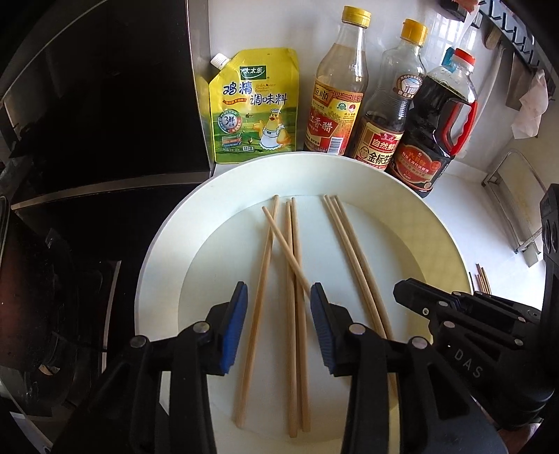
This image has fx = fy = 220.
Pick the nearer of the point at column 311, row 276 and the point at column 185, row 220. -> the point at column 185, row 220
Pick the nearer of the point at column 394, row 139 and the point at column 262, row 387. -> the point at column 262, row 387
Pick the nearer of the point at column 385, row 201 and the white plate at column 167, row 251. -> the white plate at column 167, row 251
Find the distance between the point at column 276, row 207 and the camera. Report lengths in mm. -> 233 millimetres
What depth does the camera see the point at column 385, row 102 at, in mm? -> 207 millimetres
